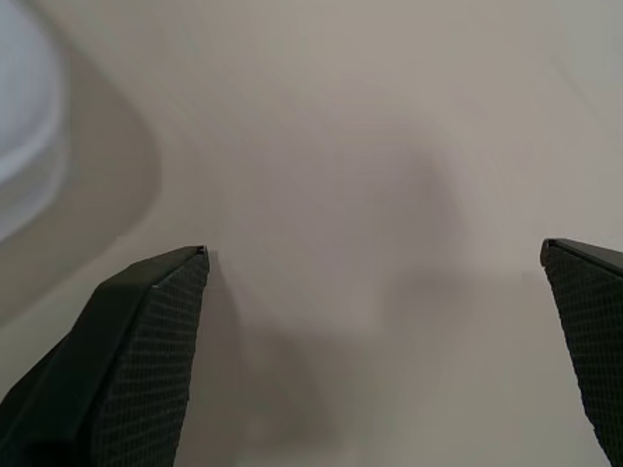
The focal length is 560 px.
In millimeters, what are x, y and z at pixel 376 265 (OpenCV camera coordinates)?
(14, 7, 118)

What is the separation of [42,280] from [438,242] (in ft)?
0.255

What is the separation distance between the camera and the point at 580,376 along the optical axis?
0.290 feet

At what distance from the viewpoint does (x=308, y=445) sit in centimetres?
10.7

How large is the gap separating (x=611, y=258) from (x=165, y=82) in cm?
8.8

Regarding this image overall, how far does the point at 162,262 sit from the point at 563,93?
116 millimetres

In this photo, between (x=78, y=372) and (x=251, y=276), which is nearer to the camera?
(x=78, y=372)

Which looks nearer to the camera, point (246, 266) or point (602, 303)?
point (602, 303)

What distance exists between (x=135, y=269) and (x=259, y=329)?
0.033 metres

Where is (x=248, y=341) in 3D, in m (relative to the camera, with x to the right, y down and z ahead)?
(-0.012, 0.021, 0.108)

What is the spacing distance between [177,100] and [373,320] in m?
0.060

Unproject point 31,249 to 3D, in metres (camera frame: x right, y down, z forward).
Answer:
(-0.047, 0.003, 0.094)

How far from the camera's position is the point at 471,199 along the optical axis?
125mm

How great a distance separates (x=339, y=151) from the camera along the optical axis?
4.75 inches

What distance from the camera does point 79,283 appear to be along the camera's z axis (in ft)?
0.321

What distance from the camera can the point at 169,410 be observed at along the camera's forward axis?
0.264 feet

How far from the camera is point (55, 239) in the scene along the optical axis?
97 millimetres

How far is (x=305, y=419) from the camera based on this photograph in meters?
0.108

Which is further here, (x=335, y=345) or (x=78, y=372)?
(x=335, y=345)

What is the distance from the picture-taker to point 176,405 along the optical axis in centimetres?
8.4

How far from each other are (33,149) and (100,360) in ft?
0.153
